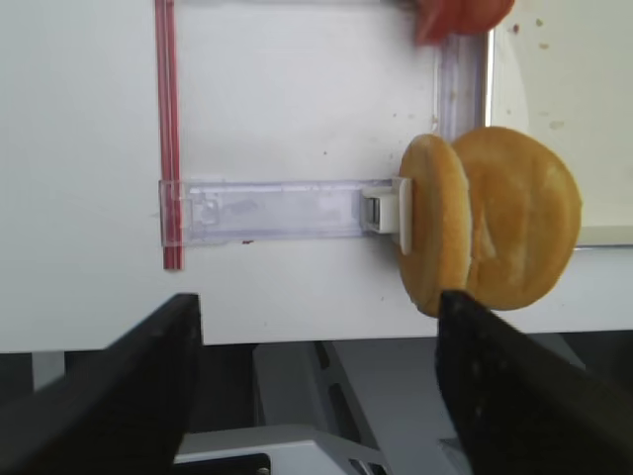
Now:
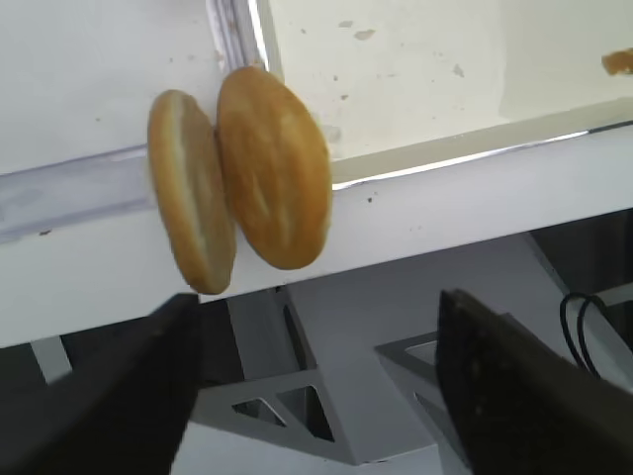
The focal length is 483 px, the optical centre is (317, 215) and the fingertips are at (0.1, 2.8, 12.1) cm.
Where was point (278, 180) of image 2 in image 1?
[524, 222]
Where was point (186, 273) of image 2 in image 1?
[431, 290]
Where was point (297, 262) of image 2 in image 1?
[516, 303]
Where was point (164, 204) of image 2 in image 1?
[448, 219]
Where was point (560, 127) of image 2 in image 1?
out of view
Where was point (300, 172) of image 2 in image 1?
[560, 216]
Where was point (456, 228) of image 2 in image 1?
[607, 310]
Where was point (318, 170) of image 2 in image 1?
[574, 218]
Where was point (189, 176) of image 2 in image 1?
[469, 201]
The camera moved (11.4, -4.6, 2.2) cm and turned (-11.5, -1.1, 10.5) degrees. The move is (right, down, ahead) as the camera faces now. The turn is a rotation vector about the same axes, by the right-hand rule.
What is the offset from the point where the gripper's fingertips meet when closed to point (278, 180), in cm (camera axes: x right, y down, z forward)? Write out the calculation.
In image 1: (524, 222)
Lens distortion: small
Without the rotation = (524, 222) rotated by (11.5, 1.1, -10.5) degrees = (529, 84)
Parallax in x = 529 − 278 = 251 px
Pixels from centre = 529 − 317 = 212 px
Depth = (focal length × move right − pixels from centre × move ahead) ÷ parallax = (483 × 11.4 − 212 × 2.2) ÷ 251 = (5506.2 − 466.4) ÷ 251 = 5039.8 ÷ 251 = 20.1 cm
Right of the camera = (x − centre x) × depth ÷ focal length = (278 − 317) × 20.1 ÷ 483 = -1.6 cm
Down from the camera = (y − centre y) × depth ÷ focal length = (180 − 215) × 20.1 ÷ 483 = -1.5 cm
From the fingertips = (right, down, depth) − fingertips = (-1.6, -1.5, 20.1) − (0.1, 2.8, 12.1) = (-1.7, -4.3, 8.0) cm
Is that point where the fingertips would close? no
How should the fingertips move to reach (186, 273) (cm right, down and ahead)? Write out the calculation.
In image 1: (431, 290)
Lens distortion: small
Without the rotation = (431, 290) rotated by (11.5, 1.1, -10.5) degrees = (443, 170)
Parallax in x = 443 − 186 = 257 px
Pixels from centre = 443 − 317 = 126 px
Depth = (focal length × move right − pixels from centre × move ahead) ÷ parallax = (483 × 11.4 − 126 × 2.2) ÷ 257 = (5506.2 − 277.2) ÷ 257 = 5229 ÷ 257 = 20.3 cm
Right of the camera = (x − centre x) × depth ÷ focal length = (186 − 317) × 20.3 ÷ 483 = -5.5 cm
Down from the camera = (y − centre y) × depth ÷ focal length = (273 − 215) × 20.3 ÷ 483 = 2.4 cm
From the fingertips = (right, down, depth) − fingertips = (-5.5, 2.4, 20.3) − (0.1, 2.8, 12.1) = (-5.6, -0.4, 8.2) cm
Is that point where the fingertips would close? no
